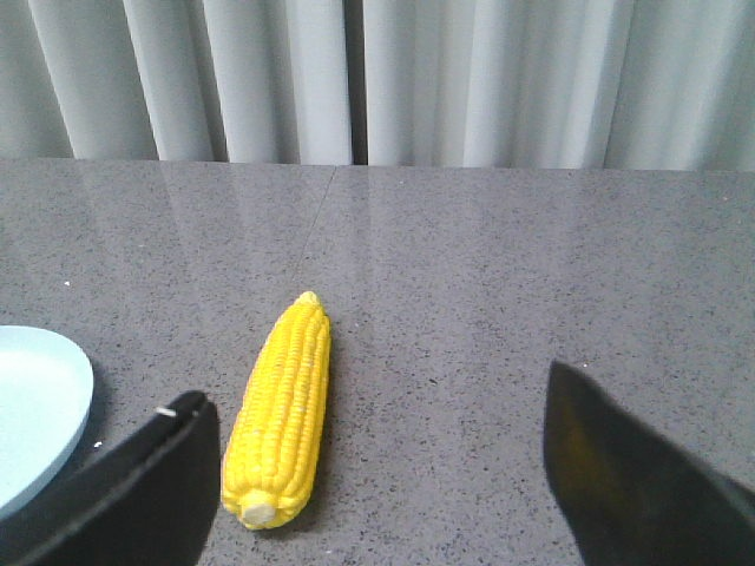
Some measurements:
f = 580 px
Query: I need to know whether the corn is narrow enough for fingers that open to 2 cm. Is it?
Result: no
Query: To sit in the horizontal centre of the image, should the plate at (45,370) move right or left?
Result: right
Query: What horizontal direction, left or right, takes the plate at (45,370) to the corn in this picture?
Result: right
